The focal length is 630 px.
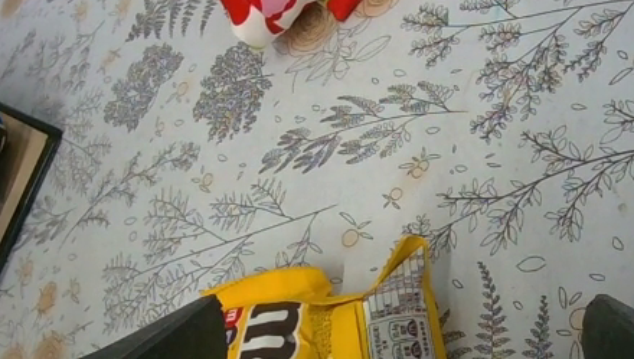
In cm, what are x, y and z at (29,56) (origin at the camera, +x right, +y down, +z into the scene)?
(-22.7, -9.6, 54.5)

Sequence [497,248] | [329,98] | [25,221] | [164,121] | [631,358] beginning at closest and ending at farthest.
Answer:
[631,358] → [497,248] → [329,98] → [164,121] → [25,221]

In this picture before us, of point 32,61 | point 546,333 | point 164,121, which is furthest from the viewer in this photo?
point 32,61

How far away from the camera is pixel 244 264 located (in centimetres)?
30.3

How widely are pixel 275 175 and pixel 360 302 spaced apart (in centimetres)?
11.1

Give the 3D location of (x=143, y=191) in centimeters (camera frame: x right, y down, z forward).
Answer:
(-9.8, 0.8, 37.8)

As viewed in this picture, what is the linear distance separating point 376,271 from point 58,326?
8.99 inches

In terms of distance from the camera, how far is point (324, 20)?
1.066 ft

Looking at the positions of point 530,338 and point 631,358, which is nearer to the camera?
point 631,358

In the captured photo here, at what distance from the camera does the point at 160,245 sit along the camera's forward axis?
0.35m

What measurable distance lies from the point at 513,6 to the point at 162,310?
0.23 meters

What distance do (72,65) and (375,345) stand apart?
0.37m

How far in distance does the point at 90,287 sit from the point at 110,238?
31mm

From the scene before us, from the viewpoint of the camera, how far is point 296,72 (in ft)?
1.07

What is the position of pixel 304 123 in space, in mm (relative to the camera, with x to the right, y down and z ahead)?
(-5, -27, 309)

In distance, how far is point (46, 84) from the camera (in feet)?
1.67

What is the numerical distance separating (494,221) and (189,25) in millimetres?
256

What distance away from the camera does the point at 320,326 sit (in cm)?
23.9

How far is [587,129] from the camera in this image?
0.21 metres

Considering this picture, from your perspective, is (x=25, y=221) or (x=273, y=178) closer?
(x=273, y=178)

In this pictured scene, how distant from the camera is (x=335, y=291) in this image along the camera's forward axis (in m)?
0.26

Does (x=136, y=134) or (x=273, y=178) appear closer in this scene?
(x=273, y=178)

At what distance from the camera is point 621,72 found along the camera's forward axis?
0.696ft
